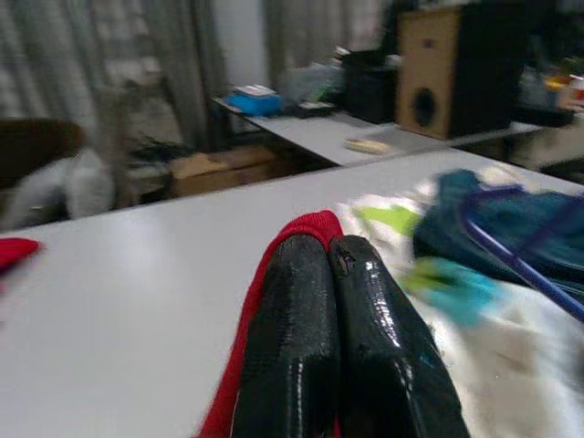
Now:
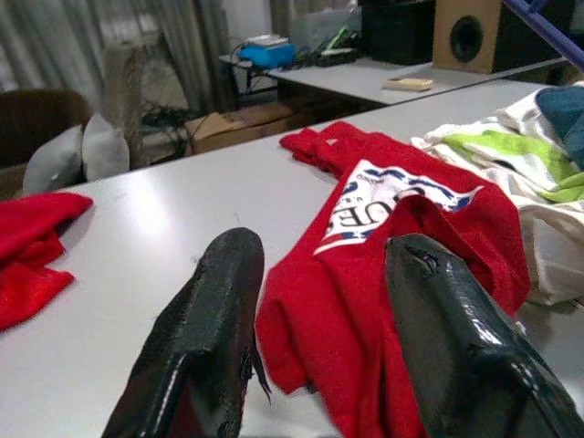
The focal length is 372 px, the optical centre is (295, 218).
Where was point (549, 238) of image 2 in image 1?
hidden
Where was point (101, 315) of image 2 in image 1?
[13, 358]
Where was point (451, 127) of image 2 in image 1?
[374, 197]
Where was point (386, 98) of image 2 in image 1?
[342, 159]
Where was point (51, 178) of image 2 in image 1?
[33, 207]
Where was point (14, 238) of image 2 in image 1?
out of view
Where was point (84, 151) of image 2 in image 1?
[68, 184]
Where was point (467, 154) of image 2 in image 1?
[369, 229]
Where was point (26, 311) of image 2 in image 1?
out of view
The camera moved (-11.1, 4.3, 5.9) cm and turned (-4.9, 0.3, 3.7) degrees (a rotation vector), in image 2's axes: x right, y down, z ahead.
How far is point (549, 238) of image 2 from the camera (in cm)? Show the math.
In image 1: hidden, so can't triangulate
Estimated depth ≈ 26.6 cm
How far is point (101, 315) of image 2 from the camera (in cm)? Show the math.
In image 1: (13, 358)
Lens distortion: small
Corrected for the turn = (13, 358) rotated by (4.9, -0.3, -3.7) degrees = (27, 340)
Disparity in x = 27 - 101 = -74 px
Pixels from centre = 27 - 295 = -268 px
Depth = (focal length × move right - pixels from centre × move ahead) / disparity = (372 × (-11.1) - (-268) × 5.9) / (-74) = (-4129.2 - (-1581.2)) / (-74) = -2548 / (-74) = 34.4 cm
